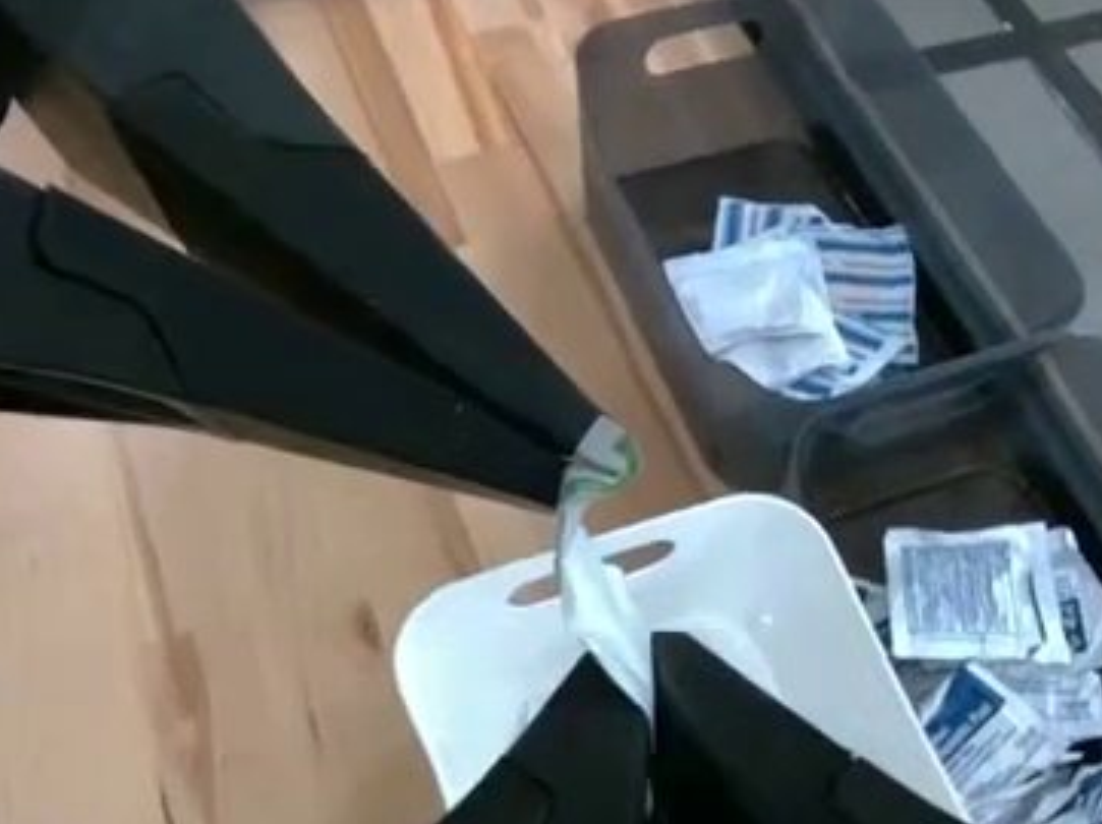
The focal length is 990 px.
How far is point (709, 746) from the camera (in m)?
0.080
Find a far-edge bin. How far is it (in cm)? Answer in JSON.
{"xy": [816, 123], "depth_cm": 47.9}
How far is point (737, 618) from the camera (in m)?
0.369
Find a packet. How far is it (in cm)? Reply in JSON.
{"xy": [975, 587], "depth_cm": 34.1}
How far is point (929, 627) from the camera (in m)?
0.333
